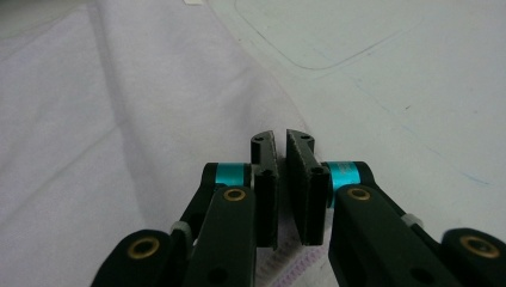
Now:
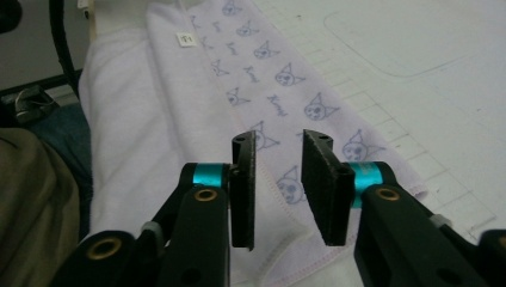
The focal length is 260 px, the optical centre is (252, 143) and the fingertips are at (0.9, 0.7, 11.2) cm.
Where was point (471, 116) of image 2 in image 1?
[398, 118]
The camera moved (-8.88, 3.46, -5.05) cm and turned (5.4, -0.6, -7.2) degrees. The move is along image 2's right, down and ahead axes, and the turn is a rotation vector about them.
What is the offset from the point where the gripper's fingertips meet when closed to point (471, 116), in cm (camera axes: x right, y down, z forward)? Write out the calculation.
Match in image 1: (398, 118)
Lens distortion: small
With the camera's turn undone = (398, 118) rotated by (-5.4, 0.6, 7.2) degrees = (402, 161)
Disparity in x = 402 - 471 = -69 px
Pixels from centre = 402 - 252 = 150 px
Depth = (focal length * move right - pixels from centre * move ahead) / disparity = (260 * (-8.88) - 150 * (-5.05)) / (-69) = (-2308.8 - (-757.5)) / (-69) = -1551.3 / (-69) = 22.5 cm
Right of the camera ≈ 19.2 cm
Down from the camera ≈ -2.3 cm
From the fingertips = (right, down, depth) - fingertips = (19.2, -2.3, 22.5) - (0.9, 0.7, 11.2) = (18.3, -3.0, 11.3) cm
Is that point where the fingertips would close? no
